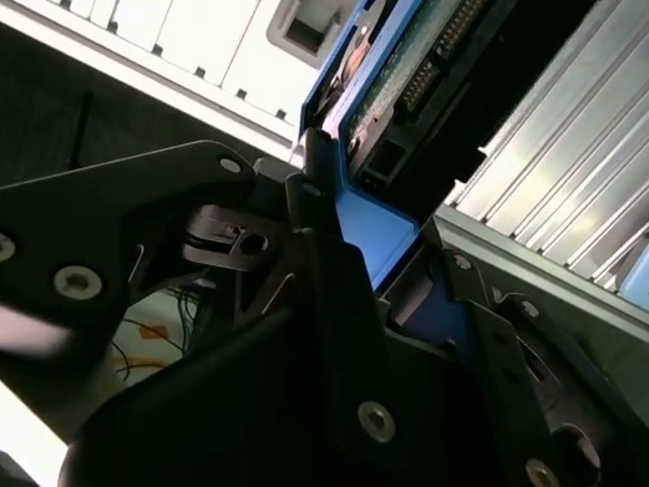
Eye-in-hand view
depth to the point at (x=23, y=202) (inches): 3.0
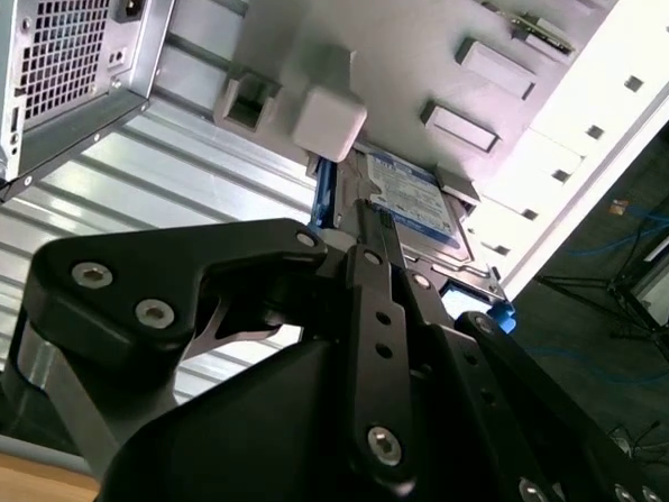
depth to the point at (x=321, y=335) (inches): 4.2
